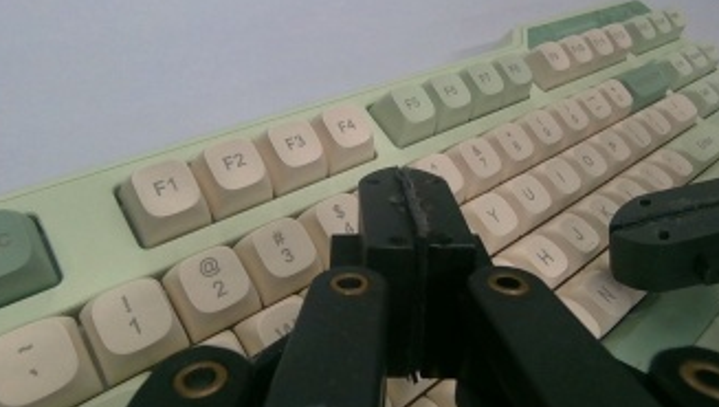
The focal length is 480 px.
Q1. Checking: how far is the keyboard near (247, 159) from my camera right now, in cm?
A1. It's roughly 12.8 centimetres from the lens.

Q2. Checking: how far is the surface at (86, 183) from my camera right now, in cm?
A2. It's roughly 12.0 centimetres from the lens.

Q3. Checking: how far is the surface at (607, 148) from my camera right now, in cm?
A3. It's roughly 18.9 centimetres from the lens.

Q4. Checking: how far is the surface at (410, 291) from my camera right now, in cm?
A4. It's roughly 7.7 centimetres from the lens.

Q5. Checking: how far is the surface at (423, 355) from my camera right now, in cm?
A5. It's roughly 7.9 centimetres from the lens.

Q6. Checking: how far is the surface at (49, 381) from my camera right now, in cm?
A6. It's roughly 8.9 centimetres from the lens.

